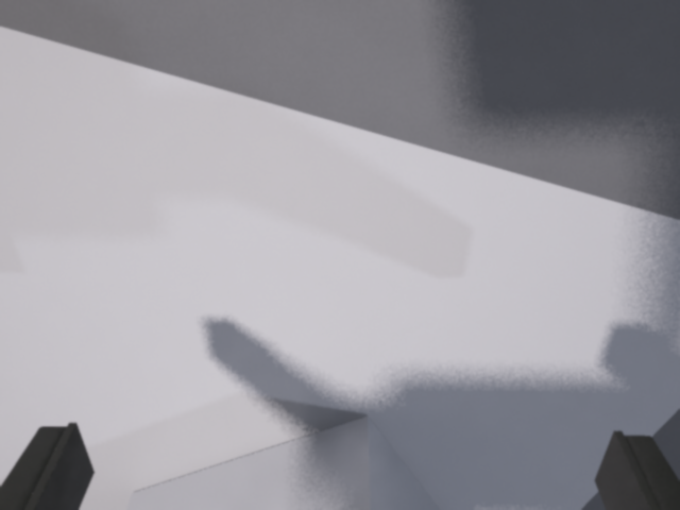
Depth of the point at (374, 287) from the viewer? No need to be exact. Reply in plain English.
It's 17 cm away.
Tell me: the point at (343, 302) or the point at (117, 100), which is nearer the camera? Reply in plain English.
The point at (117, 100), by the look of it.
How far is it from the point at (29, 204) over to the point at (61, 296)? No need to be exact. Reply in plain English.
It comes to 3 cm.
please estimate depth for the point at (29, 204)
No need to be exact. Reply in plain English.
The camera is 15 cm from the point at (29, 204).
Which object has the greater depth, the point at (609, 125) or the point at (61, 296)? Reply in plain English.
The point at (61, 296) is the more distant one.
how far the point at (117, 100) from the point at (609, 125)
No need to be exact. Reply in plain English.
Around 12 cm.
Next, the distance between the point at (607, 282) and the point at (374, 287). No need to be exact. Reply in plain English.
They're about 7 cm apart.
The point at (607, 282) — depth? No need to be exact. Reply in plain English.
Looks like 17 cm.
